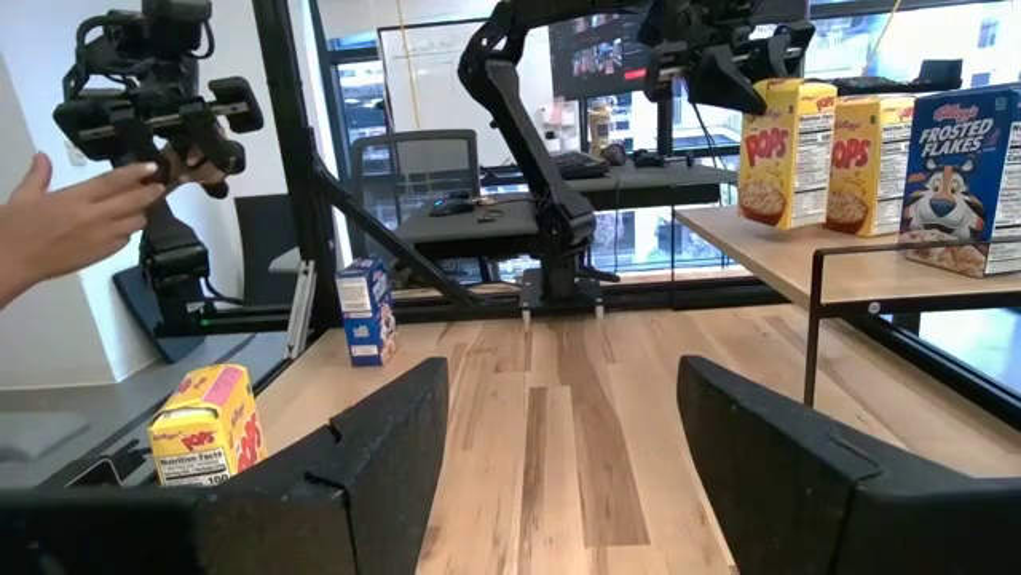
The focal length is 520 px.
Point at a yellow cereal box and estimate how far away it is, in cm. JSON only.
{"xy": [785, 134], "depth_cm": 45.3}
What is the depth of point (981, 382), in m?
0.473
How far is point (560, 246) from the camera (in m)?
0.746
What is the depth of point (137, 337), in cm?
292.0
